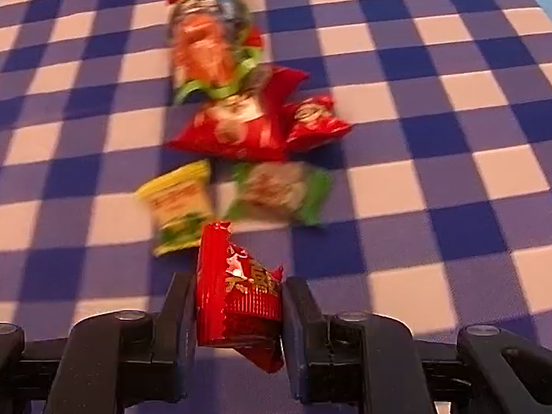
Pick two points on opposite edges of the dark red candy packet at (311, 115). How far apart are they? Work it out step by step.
Physical size ~ 2.2 cm
Endpoints: (306, 98), (321, 145)
Apparent size = sqrt((321 - 306)**2 + (145 - 98)**2) = 49 px
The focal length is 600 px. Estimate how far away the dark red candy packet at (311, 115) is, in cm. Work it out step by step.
Depth = focal length * physical size / apparent size = 600 * 2.2 / 49 = 26.9 cm
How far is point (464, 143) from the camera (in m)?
0.259
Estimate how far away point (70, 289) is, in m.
0.233
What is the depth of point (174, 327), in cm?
10.1
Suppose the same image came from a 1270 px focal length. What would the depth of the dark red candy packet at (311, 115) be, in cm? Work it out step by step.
Depth = focal length * physical size / apparent size = 1270 * 2.2 / 49 = 57.0 cm
